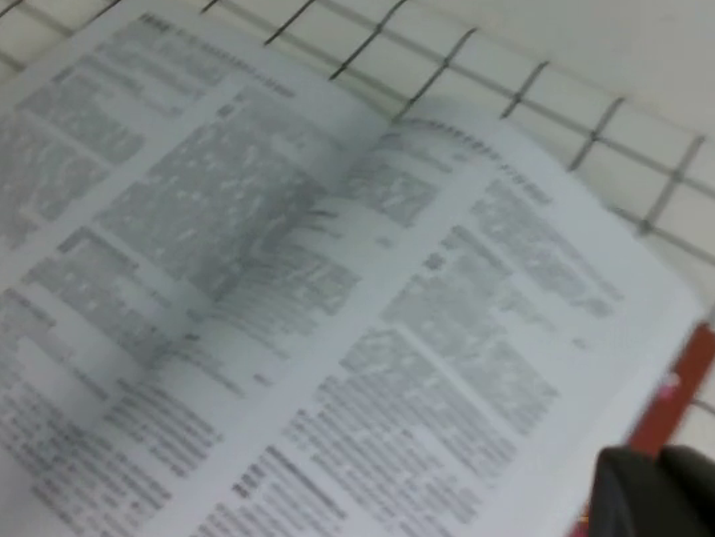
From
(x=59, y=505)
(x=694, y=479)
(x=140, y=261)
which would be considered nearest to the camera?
(x=694, y=479)

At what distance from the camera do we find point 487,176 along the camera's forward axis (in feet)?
1.35

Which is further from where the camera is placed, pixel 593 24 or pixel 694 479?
pixel 593 24

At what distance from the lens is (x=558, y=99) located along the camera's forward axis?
49.5 centimetres

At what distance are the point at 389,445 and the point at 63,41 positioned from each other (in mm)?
314

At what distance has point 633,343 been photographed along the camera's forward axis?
0.39 meters

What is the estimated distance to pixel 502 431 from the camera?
359 mm

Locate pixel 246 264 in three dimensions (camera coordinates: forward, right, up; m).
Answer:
(0.422, -0.058, 0.002)

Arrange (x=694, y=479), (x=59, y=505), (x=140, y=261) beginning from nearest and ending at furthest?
(x=694, y=479)
(x=59, y=505)
(x=140, y=261)

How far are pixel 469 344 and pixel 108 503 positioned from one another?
0.569ft

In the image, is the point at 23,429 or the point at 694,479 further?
the point at 23,429

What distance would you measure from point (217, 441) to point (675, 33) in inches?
12.56

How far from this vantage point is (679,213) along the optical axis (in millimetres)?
452

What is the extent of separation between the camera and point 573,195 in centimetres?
42.4

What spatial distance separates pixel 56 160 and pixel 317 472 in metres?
0.24

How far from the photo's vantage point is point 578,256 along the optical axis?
1.356ft

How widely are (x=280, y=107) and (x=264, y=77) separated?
24 mm

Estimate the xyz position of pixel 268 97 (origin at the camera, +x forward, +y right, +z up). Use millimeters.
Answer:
(485, -53, 102)

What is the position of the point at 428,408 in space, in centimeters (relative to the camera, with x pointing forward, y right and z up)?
(36.1, 3.2, -6.3)

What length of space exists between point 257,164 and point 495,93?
5.97 inches

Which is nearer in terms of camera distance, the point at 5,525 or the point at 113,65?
the point at 5,525

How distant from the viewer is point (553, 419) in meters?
0.36

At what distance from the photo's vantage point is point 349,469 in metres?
0.34
